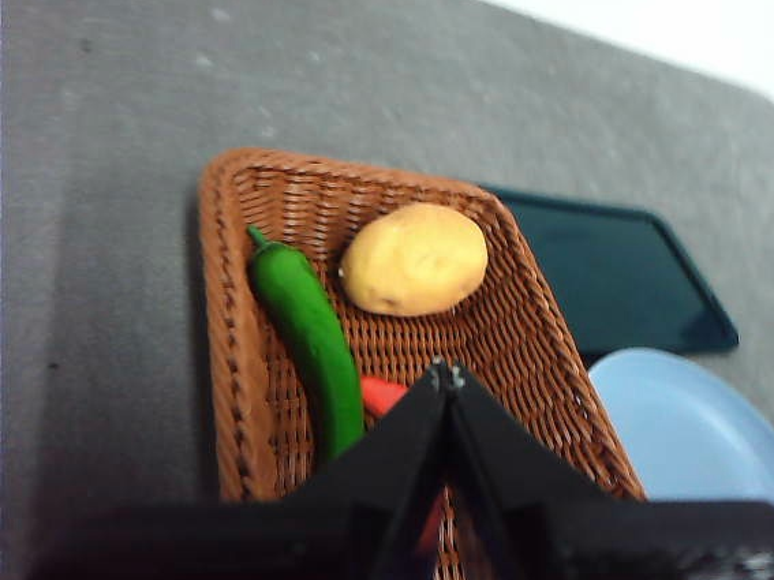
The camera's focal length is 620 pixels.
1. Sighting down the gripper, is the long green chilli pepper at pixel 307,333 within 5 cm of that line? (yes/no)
No.
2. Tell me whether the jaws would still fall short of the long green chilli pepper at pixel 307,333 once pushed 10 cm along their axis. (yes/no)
Yes.
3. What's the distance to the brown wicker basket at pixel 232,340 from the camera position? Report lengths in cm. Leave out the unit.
26.1
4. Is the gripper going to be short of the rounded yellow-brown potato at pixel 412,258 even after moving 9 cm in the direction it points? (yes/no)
Yes.
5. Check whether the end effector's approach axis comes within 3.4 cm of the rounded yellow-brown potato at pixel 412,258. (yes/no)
No.
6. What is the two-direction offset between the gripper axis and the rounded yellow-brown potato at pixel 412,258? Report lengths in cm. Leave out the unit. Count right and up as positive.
(-1.9, -4.6)
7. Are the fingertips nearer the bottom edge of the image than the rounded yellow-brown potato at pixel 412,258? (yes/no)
Yes.
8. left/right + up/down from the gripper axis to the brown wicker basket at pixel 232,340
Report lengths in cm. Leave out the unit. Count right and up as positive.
(-9.1, -5.3)
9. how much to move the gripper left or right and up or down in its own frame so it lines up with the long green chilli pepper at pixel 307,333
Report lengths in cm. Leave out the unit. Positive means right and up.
(-7.0, -7.2)
